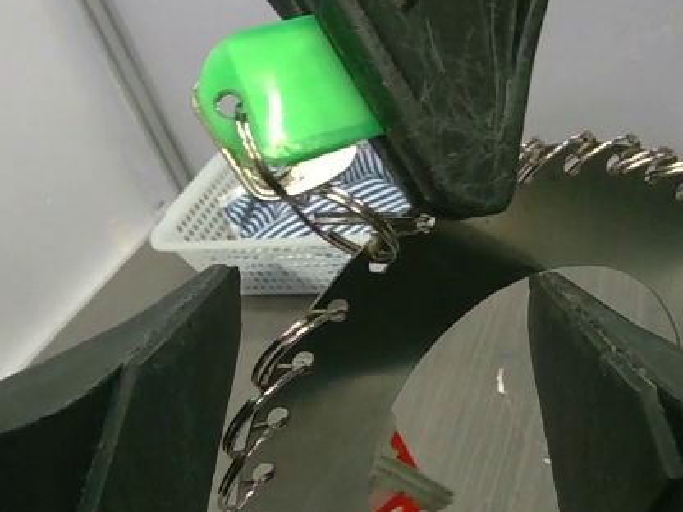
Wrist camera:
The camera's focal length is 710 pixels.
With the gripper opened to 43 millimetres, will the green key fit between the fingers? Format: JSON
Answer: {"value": true}
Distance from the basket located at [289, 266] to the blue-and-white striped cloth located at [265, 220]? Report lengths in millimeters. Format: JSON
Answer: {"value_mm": 135}
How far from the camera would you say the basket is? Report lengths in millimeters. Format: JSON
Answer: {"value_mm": 721}
